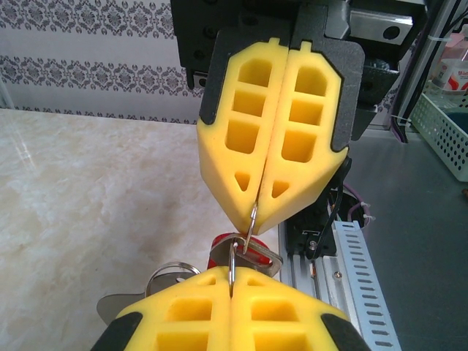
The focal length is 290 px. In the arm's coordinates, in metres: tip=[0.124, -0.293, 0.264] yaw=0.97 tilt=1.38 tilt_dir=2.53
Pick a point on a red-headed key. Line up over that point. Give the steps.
Red-headed key: at (255, 257)
Spot straight below the gripper: (231, 282)
Error right in the image ≈ 0.007 m
Error up in the image ≈ 0.007 m
Image right, in the arm's axes = (cos(yaw), sin(yaw)) = (cos(0.97), sin(0.97)) = (0.565, 0.825)
Image up, in the arm's axes = (-sin(yaw), cos(yaw)) = (-0.825, 0.565)
Move = error right × image right + error up × image up = 0.007 × (0.565, 0.825) + 0.007 × (-0.825, 0.565) = (-0.002, 0.010) m
Goal = tip + move = (0.124, -0.293) + (-0.002, 0.010) = (0.122, -0.283) m
Distance to move = √((-0.002)² + 0.010²) = 0.010 m
Lined up before the move (within 0.02 m)? 0.010 < 0.02, so yes
